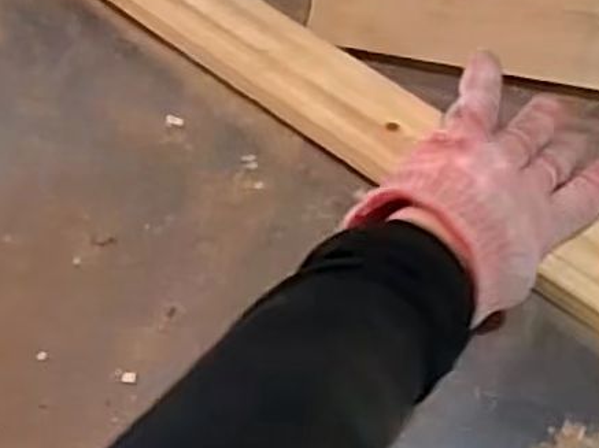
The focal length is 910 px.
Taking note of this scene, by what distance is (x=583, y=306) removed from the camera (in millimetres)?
442

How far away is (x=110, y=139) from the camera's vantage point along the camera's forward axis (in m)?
0.523

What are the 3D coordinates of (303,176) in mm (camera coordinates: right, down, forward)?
(3, -27, 506)

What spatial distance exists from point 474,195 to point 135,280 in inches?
6.87

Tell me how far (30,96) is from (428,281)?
0.311m

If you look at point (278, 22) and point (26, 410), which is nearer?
point (26, 410)

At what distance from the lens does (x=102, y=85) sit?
21.50 inches

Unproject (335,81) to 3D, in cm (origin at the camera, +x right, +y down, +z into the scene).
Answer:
(2.1, -8.4, 53.3)

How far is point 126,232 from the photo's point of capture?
0.478 m

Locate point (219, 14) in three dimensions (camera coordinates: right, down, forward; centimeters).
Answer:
(-4.9, -13.0, 56.5)

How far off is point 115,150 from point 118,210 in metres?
0.045

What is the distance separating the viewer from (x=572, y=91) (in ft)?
1.841

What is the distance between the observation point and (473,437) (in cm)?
40.7

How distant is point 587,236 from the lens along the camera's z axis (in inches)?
18.38

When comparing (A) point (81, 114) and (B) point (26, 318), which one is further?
(A) point (81, 114)

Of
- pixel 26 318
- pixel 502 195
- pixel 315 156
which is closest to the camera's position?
pixel 502 195

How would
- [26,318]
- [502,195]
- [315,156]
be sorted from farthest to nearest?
[315,156]
[26,318]
[502,195]

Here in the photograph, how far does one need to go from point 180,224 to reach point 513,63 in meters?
0.228

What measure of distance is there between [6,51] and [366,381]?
373 mm

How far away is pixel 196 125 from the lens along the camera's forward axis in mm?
529

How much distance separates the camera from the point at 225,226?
1.592 ft

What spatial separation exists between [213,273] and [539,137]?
0.183m

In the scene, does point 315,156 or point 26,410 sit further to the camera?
point 315,156
